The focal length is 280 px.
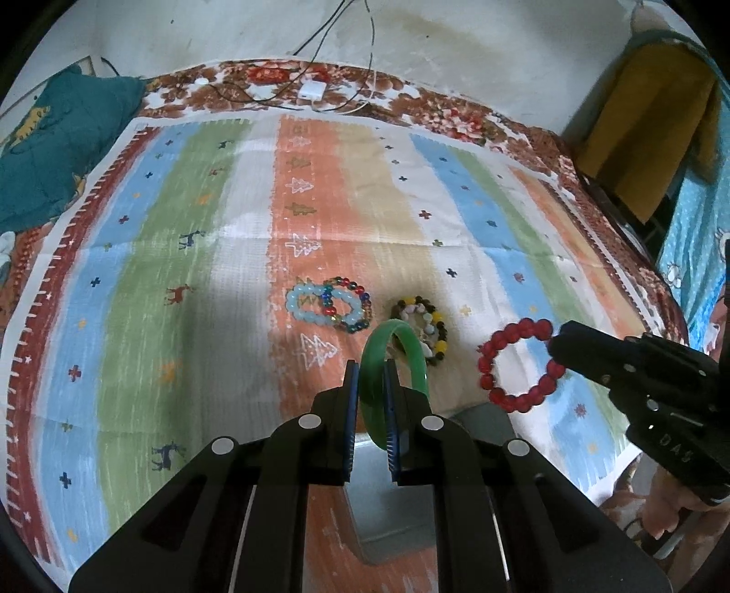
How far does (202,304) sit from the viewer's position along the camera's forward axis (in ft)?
0.807

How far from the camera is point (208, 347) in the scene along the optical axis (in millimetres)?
225

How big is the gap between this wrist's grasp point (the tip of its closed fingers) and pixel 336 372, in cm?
12.7

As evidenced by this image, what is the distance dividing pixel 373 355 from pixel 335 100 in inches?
30.59

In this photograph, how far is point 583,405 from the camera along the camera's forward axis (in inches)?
11.53

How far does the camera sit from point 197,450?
0.170 m

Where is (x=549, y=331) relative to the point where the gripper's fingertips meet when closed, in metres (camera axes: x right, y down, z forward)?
(0.104, -0.017, 0.007)

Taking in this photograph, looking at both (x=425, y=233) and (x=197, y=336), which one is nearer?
(x=197, y=336)

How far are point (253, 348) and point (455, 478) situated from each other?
22.3 centimetres

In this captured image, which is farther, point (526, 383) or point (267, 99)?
point (267, 99)

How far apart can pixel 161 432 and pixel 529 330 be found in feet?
0.933

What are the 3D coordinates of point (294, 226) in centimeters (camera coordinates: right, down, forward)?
(-9.5, -9.5, 33.8)

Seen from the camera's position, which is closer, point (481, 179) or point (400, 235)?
point (400, 235)

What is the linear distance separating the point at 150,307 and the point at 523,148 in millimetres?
1167

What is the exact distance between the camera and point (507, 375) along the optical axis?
292 mm

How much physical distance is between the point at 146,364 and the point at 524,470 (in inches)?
11.18

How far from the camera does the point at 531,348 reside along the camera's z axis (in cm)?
32.8

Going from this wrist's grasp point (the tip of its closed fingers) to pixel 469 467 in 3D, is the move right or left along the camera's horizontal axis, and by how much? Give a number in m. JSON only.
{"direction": "right", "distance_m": 0.025}

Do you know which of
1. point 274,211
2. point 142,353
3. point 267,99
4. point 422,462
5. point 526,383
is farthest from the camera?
point 267,99

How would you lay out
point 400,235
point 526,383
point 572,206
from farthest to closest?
point 572,206 > point 400,235 > point 526,383

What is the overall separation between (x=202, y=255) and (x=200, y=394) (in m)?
0.161

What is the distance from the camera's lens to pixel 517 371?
0.299 meters

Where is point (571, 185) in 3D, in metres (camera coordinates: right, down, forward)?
(0.817, -0.470, 0.845)

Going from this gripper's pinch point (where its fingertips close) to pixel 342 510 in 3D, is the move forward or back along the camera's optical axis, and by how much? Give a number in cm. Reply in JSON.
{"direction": "forward", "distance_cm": 5.0}

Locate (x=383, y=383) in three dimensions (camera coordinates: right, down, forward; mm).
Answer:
(5, 34, 113)

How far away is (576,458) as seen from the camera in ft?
0.805

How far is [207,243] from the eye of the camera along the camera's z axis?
287mm
